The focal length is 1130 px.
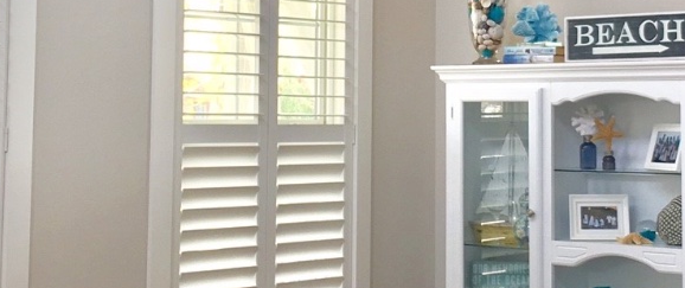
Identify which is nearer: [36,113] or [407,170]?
[36,113]

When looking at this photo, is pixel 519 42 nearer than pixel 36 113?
No

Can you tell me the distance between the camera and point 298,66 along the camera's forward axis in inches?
151

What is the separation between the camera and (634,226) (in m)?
3.59

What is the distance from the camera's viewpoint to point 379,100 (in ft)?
13.4

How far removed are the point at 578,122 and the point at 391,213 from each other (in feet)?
2.81

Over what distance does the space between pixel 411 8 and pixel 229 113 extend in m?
0.93

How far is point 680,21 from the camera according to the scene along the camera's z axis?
3.32m

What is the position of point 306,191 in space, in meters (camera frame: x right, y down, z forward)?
(-0.12, 0.16, 3.84)

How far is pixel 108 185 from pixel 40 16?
21.2 inches

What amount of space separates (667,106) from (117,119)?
1.68 meters

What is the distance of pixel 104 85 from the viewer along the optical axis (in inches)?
135

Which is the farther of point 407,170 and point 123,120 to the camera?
point 407,170

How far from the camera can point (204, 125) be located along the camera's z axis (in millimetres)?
3596

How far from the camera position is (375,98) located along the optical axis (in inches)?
161

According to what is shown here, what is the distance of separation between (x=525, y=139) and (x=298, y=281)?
35.4 inches

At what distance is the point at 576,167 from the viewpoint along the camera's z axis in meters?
3.62

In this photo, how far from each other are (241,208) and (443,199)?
940mm

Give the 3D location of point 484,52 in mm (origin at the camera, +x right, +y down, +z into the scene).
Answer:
(484, -312, 3827)

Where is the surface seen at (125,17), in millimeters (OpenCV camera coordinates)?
(-654, -384, 3475)

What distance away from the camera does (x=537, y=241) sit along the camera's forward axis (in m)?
3.61
